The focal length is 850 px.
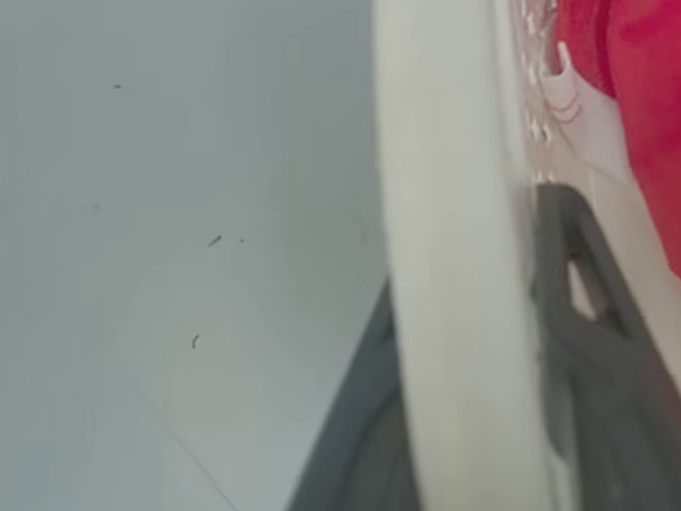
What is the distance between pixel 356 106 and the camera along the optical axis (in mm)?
235

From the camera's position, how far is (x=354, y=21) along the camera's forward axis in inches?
9.16

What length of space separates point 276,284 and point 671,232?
107mm

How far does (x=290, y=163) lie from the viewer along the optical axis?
0.24m

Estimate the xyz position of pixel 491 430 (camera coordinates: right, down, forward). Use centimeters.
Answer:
(1.2, 1.3, 6.8)

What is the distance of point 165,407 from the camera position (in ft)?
0.84

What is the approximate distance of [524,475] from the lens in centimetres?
6.7

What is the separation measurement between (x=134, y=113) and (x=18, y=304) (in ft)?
0.20

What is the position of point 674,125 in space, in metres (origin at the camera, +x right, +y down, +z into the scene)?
(0.082, -0.031, 0.201)

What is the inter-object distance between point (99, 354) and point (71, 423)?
0.066 feet

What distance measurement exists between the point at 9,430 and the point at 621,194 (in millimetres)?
177

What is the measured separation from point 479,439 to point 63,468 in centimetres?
21.6

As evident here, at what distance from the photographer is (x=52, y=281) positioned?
0.840ft

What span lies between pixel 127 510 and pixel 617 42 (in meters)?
0.18

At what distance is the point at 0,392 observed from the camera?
0.26 metres

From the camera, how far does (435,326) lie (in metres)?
0.07

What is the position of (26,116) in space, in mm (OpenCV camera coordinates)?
(-85, -39, 252)

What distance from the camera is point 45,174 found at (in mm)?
253
